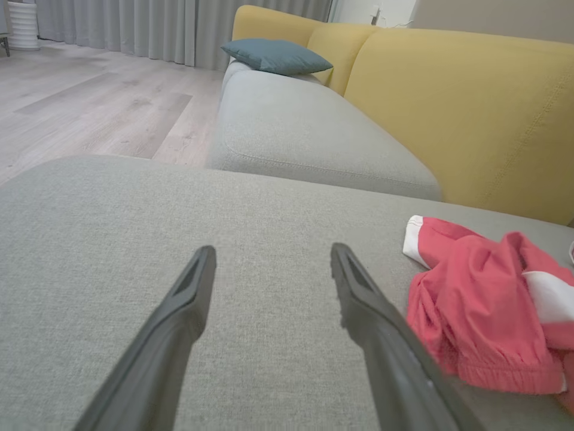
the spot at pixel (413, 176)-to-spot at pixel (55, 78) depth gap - 1.178 meters
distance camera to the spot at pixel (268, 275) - 0.253 meters
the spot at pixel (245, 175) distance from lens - 0.443 meters
